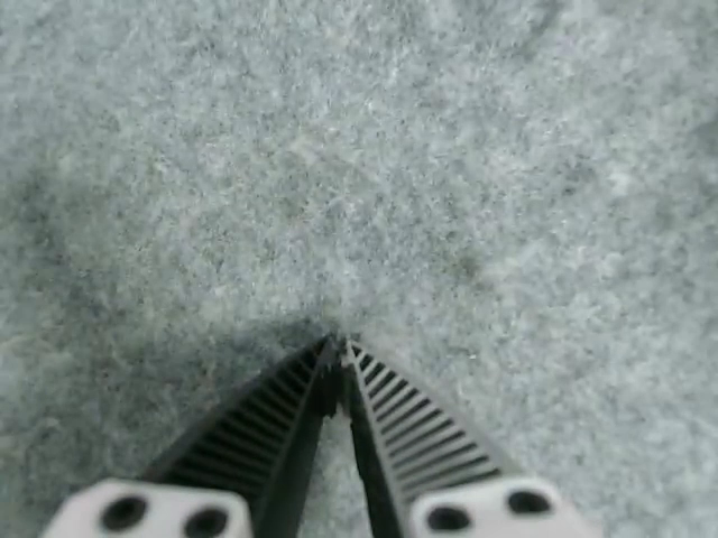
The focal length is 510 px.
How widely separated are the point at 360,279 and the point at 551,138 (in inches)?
2.36

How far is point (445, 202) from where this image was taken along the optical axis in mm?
131

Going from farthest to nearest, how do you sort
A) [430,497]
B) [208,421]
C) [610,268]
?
1. [610,268]
2. [208,421]
3. [430,497]

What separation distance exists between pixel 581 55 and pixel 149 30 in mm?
116

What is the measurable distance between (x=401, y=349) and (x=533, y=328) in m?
0.033

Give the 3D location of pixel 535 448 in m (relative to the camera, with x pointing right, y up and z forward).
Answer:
(0.043, -0.043, 0.124)

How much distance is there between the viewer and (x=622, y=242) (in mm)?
124

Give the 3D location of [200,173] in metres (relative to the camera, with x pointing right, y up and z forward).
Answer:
(-0.043, 0.027, 0.138)

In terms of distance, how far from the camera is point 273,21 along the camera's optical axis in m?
0.137

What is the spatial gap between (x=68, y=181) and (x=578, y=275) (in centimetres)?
14.0

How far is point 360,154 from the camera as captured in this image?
133 mm

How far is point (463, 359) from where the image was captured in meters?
0.127

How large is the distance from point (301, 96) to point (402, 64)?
0.028m

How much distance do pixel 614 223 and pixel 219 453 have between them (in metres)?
0.104

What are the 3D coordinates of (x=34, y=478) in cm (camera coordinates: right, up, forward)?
(-8.9, -5.7, 13.9)

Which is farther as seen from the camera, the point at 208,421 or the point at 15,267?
the point at 15,267

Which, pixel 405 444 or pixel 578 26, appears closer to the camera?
pixel 405 444

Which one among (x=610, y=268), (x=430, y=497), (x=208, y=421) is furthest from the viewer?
(x=610, y=268)

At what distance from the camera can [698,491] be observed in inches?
4.65

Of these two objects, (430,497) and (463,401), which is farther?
(463,401)

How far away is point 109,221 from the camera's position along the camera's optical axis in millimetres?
141

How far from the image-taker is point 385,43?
0.133 metres

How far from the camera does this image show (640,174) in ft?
0.410
